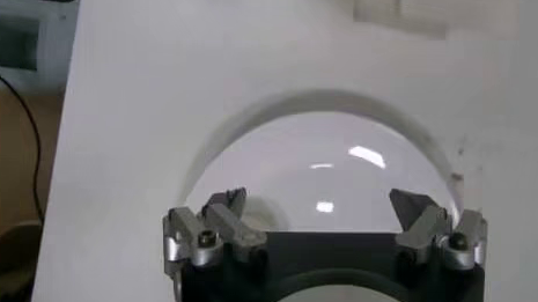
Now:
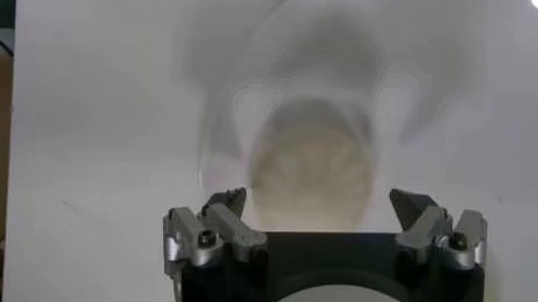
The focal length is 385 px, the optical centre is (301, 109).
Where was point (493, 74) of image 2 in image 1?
[368, 189]
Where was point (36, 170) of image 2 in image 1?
[60, 231]
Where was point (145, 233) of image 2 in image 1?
[129, 278]
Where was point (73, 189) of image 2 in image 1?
[84, 245]
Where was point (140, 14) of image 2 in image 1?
[141, 133]
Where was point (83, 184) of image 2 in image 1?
[91, 243]
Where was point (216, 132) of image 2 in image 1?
hidden
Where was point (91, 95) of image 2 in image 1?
[103, 184]
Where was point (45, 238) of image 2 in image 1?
[61, 278]
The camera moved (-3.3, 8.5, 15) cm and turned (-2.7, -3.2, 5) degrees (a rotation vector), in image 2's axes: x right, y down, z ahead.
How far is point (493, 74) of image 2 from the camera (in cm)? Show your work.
Same point in image 1: (368, 189)
Lens distortion: small
With the camera's turn undone = (368, 189) rotated by (2.7, 3.2, -5) degrees = (396, 164)
Parallax in x = 396 - 493 = -97 px
Pixels from centre = 396 - 301 = 95 px
Depth = (focal length · move right - pixels from centre · move ahead) / parallax = (385 · (-3.3) - 95 · 15) / (-97) = (-1270.5 - 1425) / (-97) = -2695.5 / (-97) = 27.8 cm
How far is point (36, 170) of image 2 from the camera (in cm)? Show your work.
Same point in image 1: (60, 231)
Lens distortion: small
With the camera's turn undone = (60, 231) rotated by (2.7, 3.2, -5) degrees = (102, 226)
Parallax in x = 102 - 36 = 66 px
Pixels from centre = 102 - 301 = -199 px
Depth = (focal length · move right - pixels from centre · move ahead) / parallax = (385 · (-3.3) - (-199) · 15) / 66 = (-1270.5 - (-2985)) / 66 = 1714.5 / 66 = 26.0 cm
